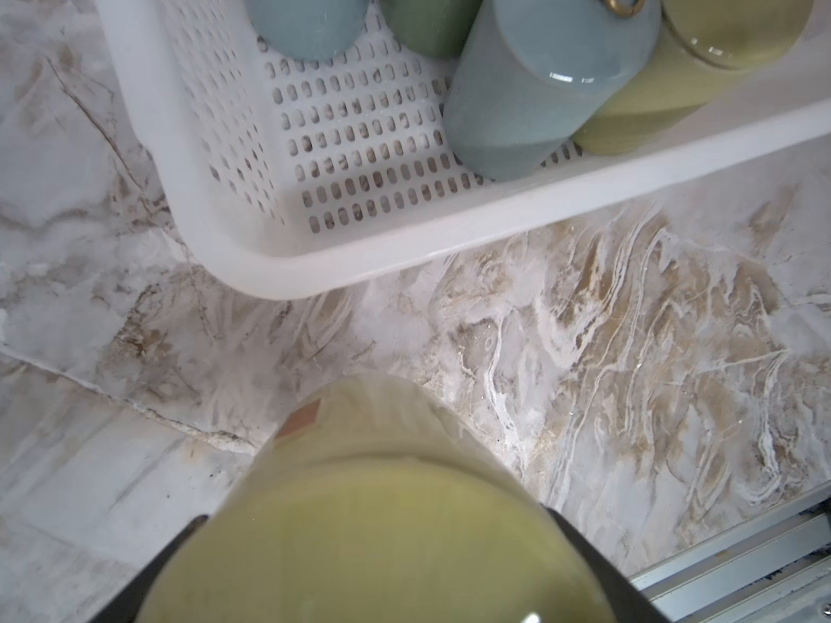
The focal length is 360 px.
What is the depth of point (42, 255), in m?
0.208
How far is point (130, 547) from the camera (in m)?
0.209
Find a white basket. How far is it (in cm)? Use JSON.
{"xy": [320, 189], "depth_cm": 22.6}
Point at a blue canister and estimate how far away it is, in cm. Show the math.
Position in the image: (309, 27)
Endpoints: (254, 27), (361, 27)
Size in pixels = 361 − 254 = 107 px
True size ≈ 6.3 cm
Distance from the camera = focal length × true size / size in pixels = 360 × 6.3 / 107 = 21.2 cm
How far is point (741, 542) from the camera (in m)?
0.260
